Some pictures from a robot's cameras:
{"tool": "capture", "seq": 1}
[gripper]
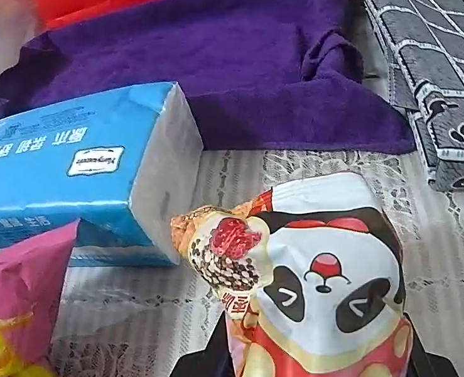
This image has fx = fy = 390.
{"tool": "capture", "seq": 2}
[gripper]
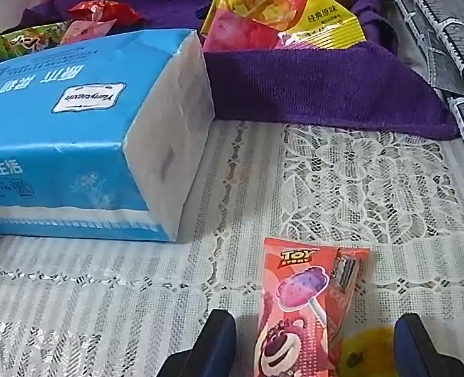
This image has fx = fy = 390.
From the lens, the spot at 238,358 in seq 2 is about 11.6 cm away.
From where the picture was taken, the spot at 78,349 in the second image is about 12.7 cm away.
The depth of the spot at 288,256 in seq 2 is 12.3 cm.
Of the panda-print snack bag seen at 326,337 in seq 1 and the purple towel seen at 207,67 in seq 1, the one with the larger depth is the purple towel.
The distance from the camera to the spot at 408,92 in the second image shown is 17.4 cm.
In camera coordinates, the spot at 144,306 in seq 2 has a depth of 13.6 cm.
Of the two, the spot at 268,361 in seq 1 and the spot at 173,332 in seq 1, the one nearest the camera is the spot at 268,361 in seq 1.
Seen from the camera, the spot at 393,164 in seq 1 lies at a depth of 20.3 cm.
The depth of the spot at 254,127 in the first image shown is 22.5 cm.
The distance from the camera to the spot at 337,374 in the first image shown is 7.0 cm.
